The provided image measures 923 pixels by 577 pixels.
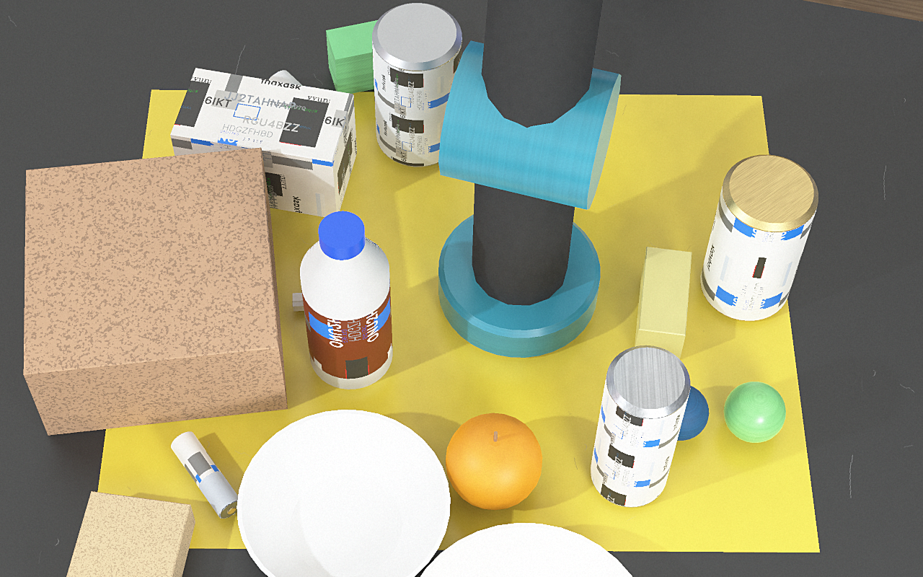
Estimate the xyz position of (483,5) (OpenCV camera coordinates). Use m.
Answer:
(0.018, -0.237, 1.395)

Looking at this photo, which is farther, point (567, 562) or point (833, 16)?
point (833, 16)

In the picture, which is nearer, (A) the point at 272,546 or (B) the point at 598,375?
(A) the point at 272,546

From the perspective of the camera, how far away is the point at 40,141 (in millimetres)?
1309

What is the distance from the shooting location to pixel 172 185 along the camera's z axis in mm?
1181

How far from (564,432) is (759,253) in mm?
185

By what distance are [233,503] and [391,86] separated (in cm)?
32.7

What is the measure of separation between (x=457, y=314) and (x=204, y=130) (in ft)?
0.764

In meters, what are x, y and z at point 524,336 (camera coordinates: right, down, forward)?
(0.045, 0.034, 1.179)

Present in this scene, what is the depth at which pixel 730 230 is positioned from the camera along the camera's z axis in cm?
114.9

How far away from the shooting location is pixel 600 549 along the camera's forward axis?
1.082 meters

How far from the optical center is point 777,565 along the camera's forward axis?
1120 mm

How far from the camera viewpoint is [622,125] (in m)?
1.326

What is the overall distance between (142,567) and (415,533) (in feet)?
0.593

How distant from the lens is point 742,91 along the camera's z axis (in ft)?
4.420

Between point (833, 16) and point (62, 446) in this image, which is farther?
point (833, 16)

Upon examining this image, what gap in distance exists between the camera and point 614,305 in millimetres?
1232
